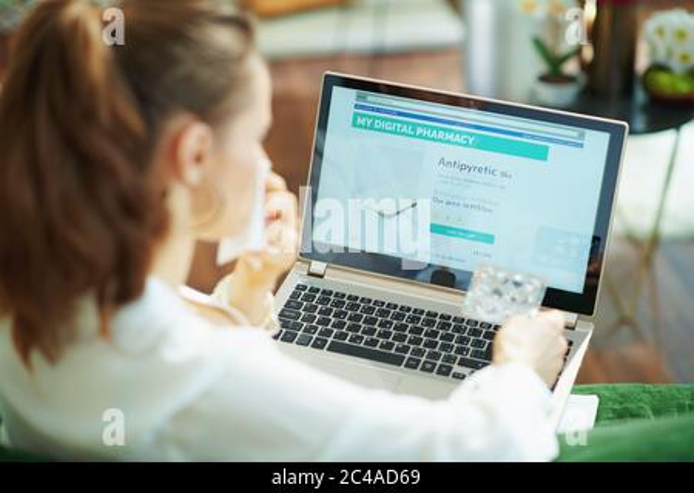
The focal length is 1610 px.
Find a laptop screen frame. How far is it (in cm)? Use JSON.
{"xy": [488, 107], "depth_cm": 159.7}
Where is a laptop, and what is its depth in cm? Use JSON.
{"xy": [438, 230], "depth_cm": 163.7}
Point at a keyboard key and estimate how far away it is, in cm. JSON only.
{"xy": [366, 353], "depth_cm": 159.1}
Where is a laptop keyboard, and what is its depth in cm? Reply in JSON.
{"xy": [386, 332], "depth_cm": 162.1}
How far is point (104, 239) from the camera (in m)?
1.238
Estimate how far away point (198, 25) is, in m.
1.264
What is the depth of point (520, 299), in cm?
155.3
